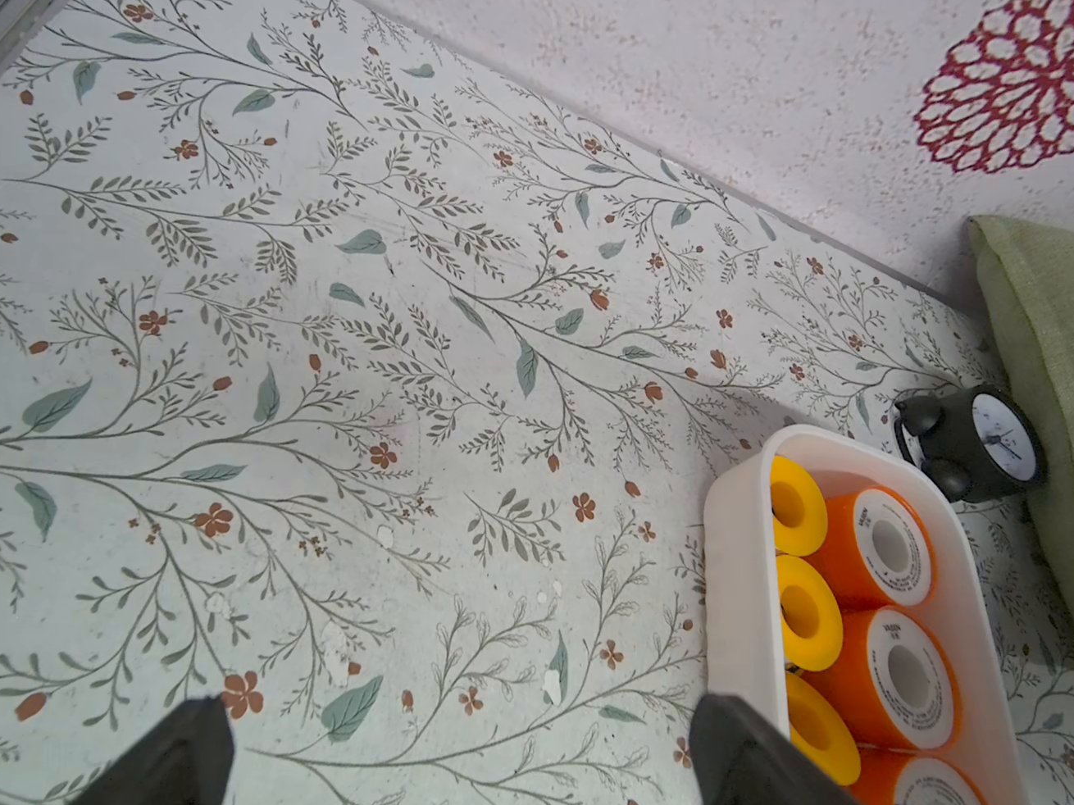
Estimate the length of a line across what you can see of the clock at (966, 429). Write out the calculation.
Real size ≈ 8.7 cm
Opposite edges: (960, 389), (978, 501)
Size in the image = sqrt((978 - 960)^2 + (501 - 389)^2) = 113 px
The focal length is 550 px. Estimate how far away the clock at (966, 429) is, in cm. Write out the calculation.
Depth = focal length * real size / size in the image = 550 * 8.7 / 113 = 42.3 cm
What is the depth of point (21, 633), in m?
0.228
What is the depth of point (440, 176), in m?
0.388
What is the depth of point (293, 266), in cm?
32.7
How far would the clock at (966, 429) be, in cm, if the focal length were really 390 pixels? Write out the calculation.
Depth = focal length * real size / size in the image = 390 * 8.7 / 113 = 30.0 cm
